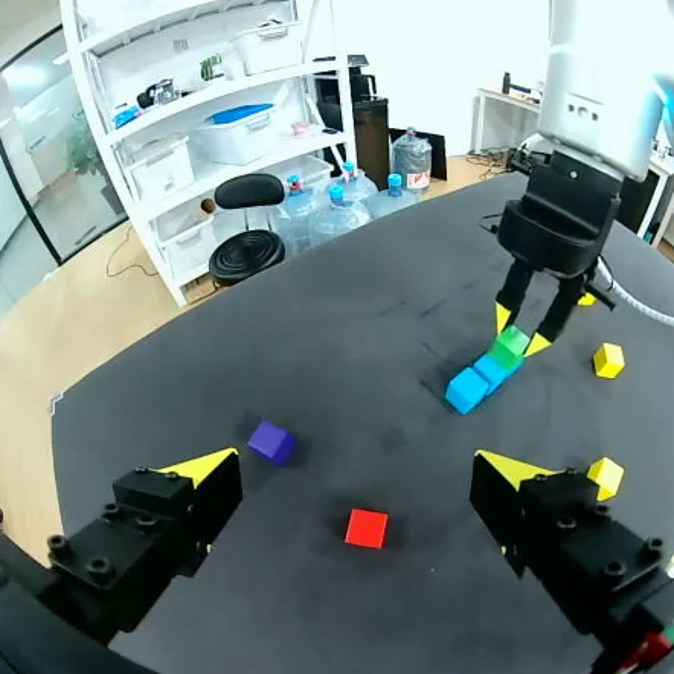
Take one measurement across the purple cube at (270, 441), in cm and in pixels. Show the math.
True span ≈ 4.0 cm
Edges: (252, 433), (291, 452)
Apparent span = √((291 − 252)² + (452 − 433)²) = 43 px
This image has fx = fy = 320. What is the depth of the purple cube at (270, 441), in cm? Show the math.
Distance = focal length × true span ÷ apparent span = 320 × 4.0 ÷ 43 = 29.8 cm
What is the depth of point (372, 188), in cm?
141.2
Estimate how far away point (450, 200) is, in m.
0.58
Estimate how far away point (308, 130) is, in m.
1.43
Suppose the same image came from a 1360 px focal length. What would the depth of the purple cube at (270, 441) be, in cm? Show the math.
Distance = focal length × true span ÷ apparent span = 1360 × 4.0 ÷ 43 = 126.5 cm
